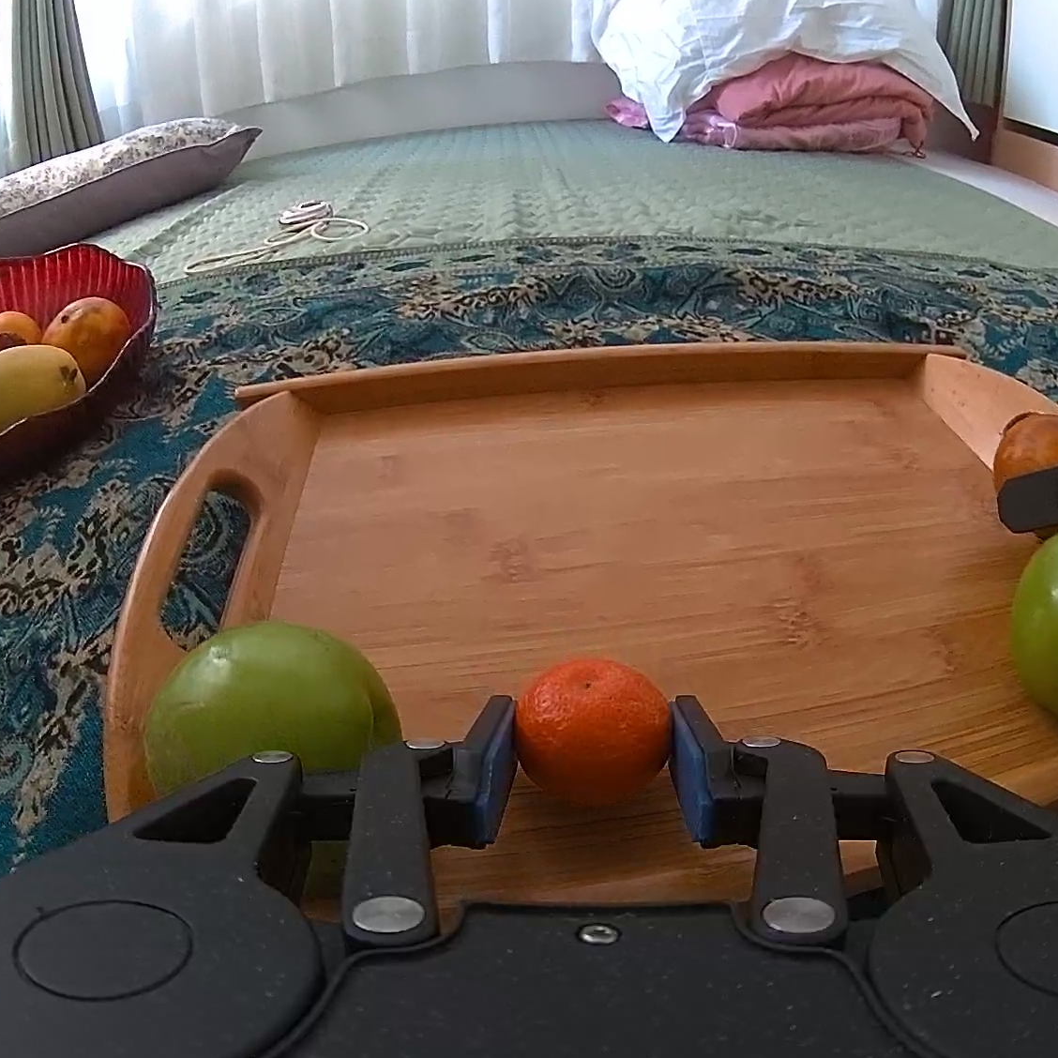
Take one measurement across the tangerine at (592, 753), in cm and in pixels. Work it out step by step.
Physical size ≈ 3.1 cm
Endpoints: (590, 807), (597, 659)
Size in pixels = sqrt((597 - 590)^2 + (807 - 659)^2) = 148 px
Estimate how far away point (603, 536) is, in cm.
24.2
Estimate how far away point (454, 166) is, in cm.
94.4
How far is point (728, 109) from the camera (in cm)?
108.1
